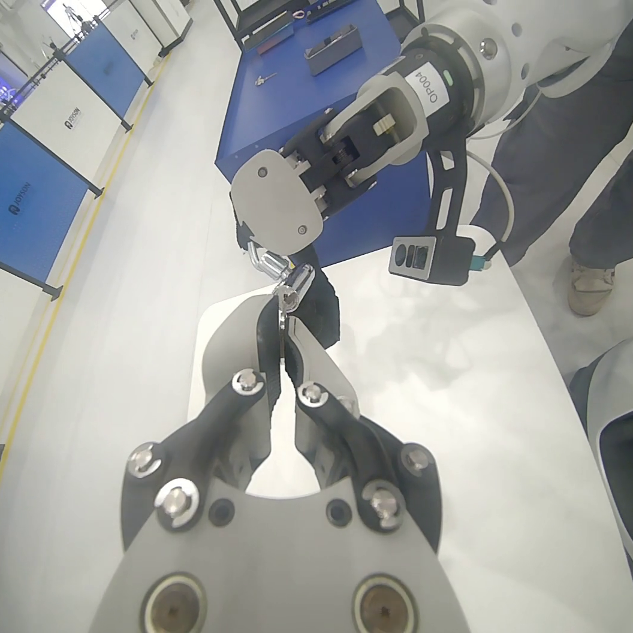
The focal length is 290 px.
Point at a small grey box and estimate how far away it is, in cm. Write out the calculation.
Position in the image: (347, 40)
Endpoints: (308, 64), (359, 33)
Size in pixels = √((359 - 308)² + (64 - 33)²) = 60 px
Actual size ≈ 11.8 cm
Depth = focal length · actual size / size in pixels = 290 · 11.8 / 60 = 57.0 cm
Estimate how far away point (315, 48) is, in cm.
59.9
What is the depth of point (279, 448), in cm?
46.2
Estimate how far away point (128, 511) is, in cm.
6.2
